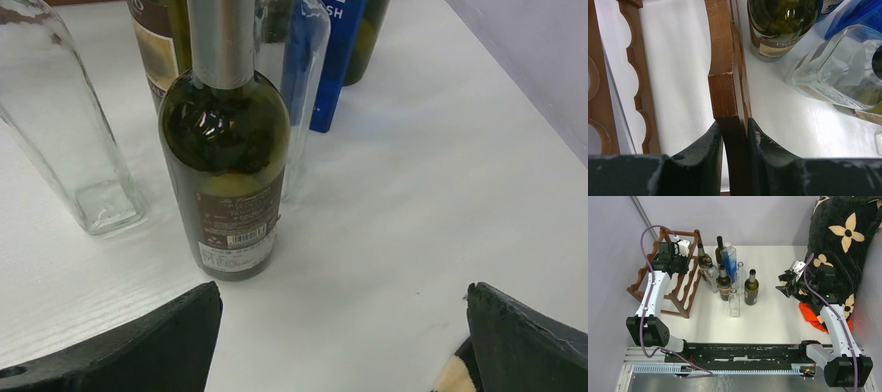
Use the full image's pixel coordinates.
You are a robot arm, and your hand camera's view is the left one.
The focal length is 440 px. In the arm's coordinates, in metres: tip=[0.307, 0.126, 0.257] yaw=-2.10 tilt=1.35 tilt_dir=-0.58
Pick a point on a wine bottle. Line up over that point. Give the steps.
Wine bottle: at (225, 171)
Where the gripper would land: (276, 386)
Offset right in the picture ≈ -0.051 m
Offset up in the picture ≈ 0.087 m
Picture right, in the arm's axes = (cos(yaw), sin(yaw)) = (cos(-2.10), sin(-2.10)) = (-0.505, -0.863)
Picture up, in the arm's axes = (-sin(yaw), cos(yaw)) = (0.863, -0.505)
Move = offset right · picture right + offset up · picture up = -0.051 · (-0.505, -0.863) + 0.087 · (0.863, -0.505) = (0.101, 0.000) m
Target = tip + move = (0.307, 0.126) + (0.101, 0.000) = (0.408, 0.126) m
Distance to move = √(0.101² + 0.000²) = 0.101 m
Lined up before moving (within 0.02 m)? 0.101 ≥ 0.02, so no
